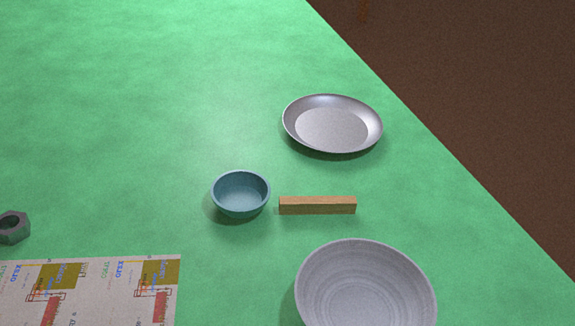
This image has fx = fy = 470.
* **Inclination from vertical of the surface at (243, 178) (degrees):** 23 deg
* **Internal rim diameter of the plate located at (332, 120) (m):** 0.166 m
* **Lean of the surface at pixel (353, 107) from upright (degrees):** 59 deg
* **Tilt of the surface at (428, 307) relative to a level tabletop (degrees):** 61 deg
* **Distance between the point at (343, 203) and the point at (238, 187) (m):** 0.151 m
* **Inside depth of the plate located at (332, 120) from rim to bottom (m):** 0.015 m
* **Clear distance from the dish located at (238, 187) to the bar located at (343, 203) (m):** 0.012 m
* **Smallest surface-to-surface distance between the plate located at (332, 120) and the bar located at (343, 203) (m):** 0.094 m
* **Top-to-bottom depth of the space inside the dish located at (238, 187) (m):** 0.021 m
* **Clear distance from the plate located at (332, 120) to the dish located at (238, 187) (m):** 0.103 m
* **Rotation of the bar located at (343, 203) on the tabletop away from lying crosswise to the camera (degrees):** 4 deg
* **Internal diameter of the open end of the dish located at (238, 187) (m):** 0.074 m
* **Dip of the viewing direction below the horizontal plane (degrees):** 41 deg
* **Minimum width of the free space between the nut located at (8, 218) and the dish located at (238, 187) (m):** 0.229 m
